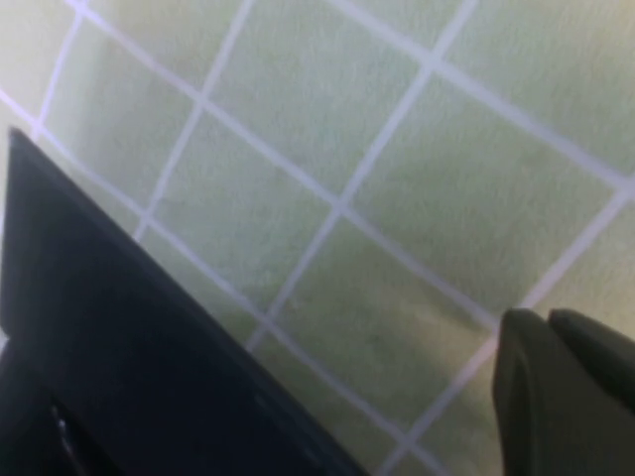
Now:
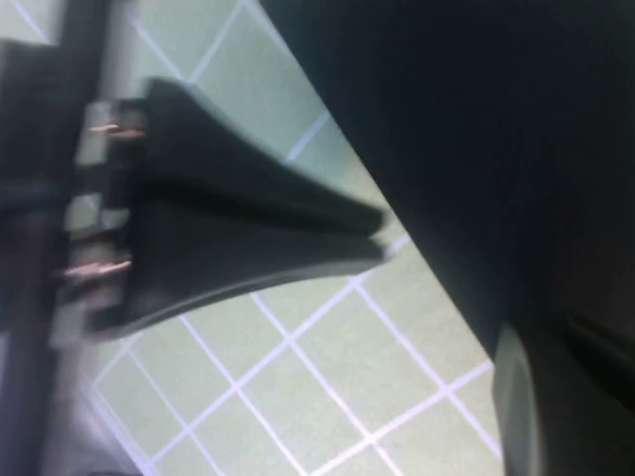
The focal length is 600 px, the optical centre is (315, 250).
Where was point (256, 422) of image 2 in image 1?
out of view
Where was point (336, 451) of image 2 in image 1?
out of view
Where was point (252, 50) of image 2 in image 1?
out of view
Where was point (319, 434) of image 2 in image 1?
out of view
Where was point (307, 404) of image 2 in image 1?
out of view
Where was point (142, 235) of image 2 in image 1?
out of view
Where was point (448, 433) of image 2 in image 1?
out of view
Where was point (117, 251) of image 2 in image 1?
out of view
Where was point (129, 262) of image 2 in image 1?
out of view
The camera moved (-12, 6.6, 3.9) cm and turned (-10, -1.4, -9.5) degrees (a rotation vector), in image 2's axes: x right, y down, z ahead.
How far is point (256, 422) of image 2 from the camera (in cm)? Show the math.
Same point in image 1: out of view, so can't triangulate
Depth ≈ 25.4 cm
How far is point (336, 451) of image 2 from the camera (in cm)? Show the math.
Same point in image 1: out of view, so can't triangulate
Depth ≈ 23.6 cm
